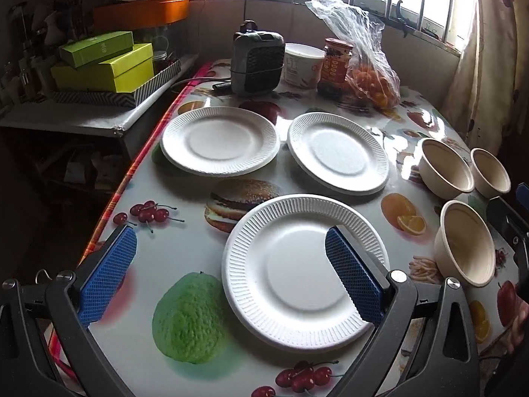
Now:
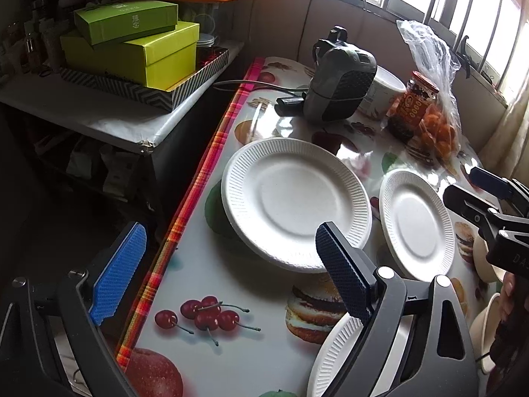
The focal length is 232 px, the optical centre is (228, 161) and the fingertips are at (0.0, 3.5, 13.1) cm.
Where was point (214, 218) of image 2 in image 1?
[159, 158]
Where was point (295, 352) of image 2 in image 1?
[212, 239]
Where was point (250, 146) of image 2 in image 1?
[184, 114]
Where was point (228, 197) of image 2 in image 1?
[164, 141]
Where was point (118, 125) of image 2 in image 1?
[98, 121]
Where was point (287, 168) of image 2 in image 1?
[212, 124]
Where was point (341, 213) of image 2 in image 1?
[254, 145]
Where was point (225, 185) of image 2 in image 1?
[162, 138]
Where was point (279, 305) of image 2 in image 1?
[200, 204]
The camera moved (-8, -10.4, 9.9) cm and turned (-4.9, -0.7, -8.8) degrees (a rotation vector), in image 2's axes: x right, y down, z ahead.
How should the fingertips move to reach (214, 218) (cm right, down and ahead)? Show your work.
Same point in image 1: (159, 158)
Lens distortion: small
Corrected for the turn = (159, 158) rotated by (4.9, 0.7, 8.8) degrees = (164, 128)
Parallax in y = 128 - 218 = -90 px
Pixels from centre = 128 - 161 = -33 px
Depth = (focal length * move down - pixels from centre * move ahead) / parallax = (232 * (-10.4) - (-33) * 9.9) / (-90) = (-2412.8 - (-326.7)) / (-90) = -2086.1 / (-90) = 23.2 cm
Right of the camera = (x - centre x) * depth / focal length = (214 - 228) * 23.2 / 232 = -1.4 cm
Down from the camera = (y - centre y) * depth / focal length = (218 - 161) * 23.2 / 232 = 5.7 cm
From the fingertips = (right, down, depth) - fingertips = (-1.4, 5.7, 23.2) - (0.0, 3.5, 13.1) = (-1.4, 2.2, 10.1) cm
If I closed now, would that point be between the fingertips? no
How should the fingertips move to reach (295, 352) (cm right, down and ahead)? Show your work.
Same point in image 1: (212, 239)
Lens distortion: too large to triangulate
Estimated depth ~ 14.1 cm
Right of the camera ~ 5.7 cm
Down from the camera ~ 16.2 cm
From the fingertips = (right, down, depth) - fingertips = (5.7, 16.2, 14.1) - (0.0, 3.5, 13.1) = (5.7, 12.7, 1.0) cm
If I closed now, would that point be between the fingertips? no
